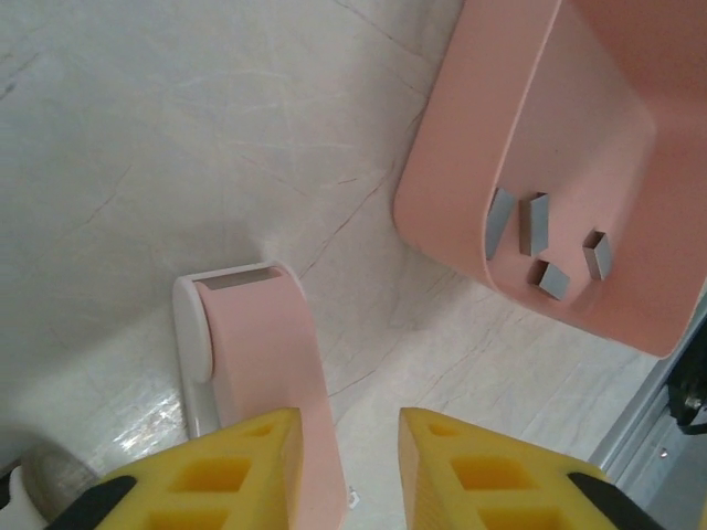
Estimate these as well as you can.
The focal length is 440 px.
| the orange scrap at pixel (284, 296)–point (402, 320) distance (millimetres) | not in the image |
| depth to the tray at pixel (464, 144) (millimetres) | 120 |
